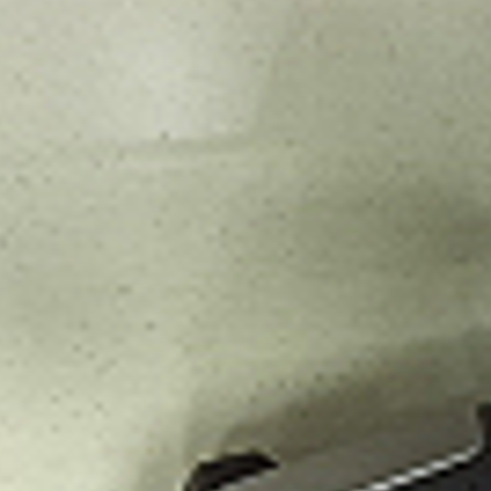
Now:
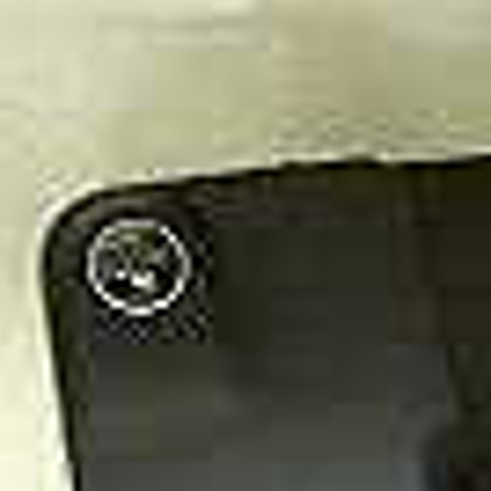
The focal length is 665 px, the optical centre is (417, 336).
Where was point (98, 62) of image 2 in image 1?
[175, 265]
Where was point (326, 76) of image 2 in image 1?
[407, 255]
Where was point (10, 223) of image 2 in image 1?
[89, 457]
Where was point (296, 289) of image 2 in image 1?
out of view
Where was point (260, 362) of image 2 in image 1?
out of view
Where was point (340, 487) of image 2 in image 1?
out of view
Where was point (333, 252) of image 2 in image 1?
out of view
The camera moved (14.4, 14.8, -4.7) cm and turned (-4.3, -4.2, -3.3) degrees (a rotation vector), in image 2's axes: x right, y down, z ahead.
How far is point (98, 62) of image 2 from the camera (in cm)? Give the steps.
In image 1: (175, 265)
Lens distortion: small
With the camera's turn undone = (175, 265) rotated by (4.3, 4.2, 3.3) degrees = (232, 204)
Shift in y = 204 - 62 = 142 px
Pixels from centre = 204 - 336 = -132 px
Depth = (focal length * move down - pixels from centre * move ahead) / shift = (665 * 14.8 - (-132) * (-4.7)) / 142 = (9842 - 620.4) / 142 = 9221.6 / 142 = 64.9 cm
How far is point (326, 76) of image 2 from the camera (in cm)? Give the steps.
In image 1: (407, 255)
Lens distortion: small
With the camera's turn undone = (407, 255) rotated by (4.3, 4.2, 3.3) degrees = (462, 205)
Shift in x = 462 - 326 = 136 px
Pixels from centre = 462 - 417 = 45 px
Depth = (focal length * move right - pixels from centre * move ahead) / shift = (665 * 14.4 - 45 * (-4.7)) / 136 = (9576 - (-211.5)) / 136 = 9787.5 / 136 = 72.0 cm
